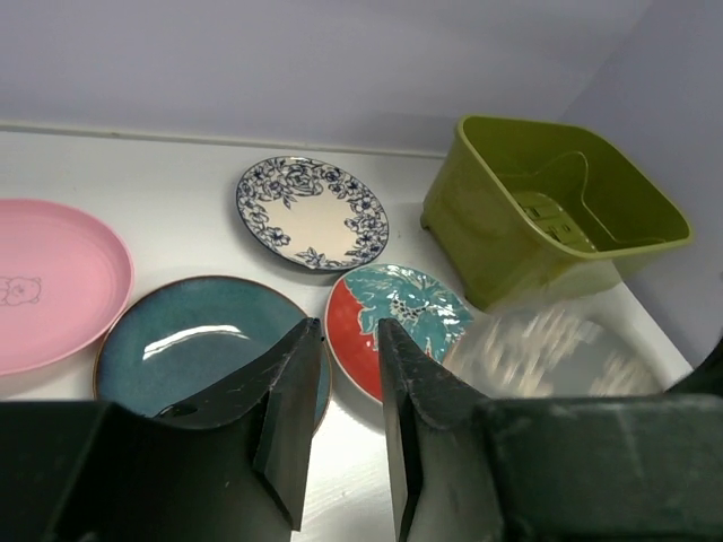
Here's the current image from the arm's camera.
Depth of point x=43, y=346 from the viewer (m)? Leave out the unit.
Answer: 0.393
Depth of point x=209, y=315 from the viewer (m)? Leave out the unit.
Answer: 0.469
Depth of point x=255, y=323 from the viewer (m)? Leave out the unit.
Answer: 0.482
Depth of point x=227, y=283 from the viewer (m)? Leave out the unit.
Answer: 0.487
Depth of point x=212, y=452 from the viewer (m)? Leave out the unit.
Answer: 0.049
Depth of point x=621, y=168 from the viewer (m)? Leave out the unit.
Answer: 0.766
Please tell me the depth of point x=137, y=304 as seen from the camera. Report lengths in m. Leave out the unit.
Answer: 0.434
